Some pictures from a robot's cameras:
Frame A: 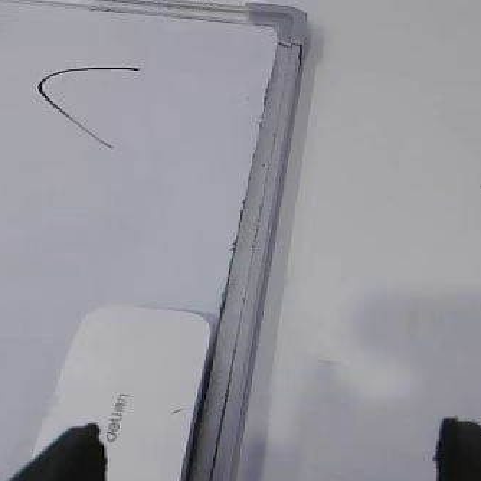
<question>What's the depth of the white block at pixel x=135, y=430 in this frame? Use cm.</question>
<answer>29.2 centimetres</answer>
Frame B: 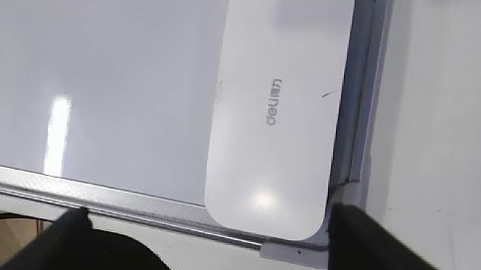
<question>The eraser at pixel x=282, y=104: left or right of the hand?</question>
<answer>right</answer>
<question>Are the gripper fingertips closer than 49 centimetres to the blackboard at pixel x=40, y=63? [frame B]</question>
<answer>yes</answer>
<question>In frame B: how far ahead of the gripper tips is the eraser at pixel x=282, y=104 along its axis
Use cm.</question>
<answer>11.9 centimetres</answer>
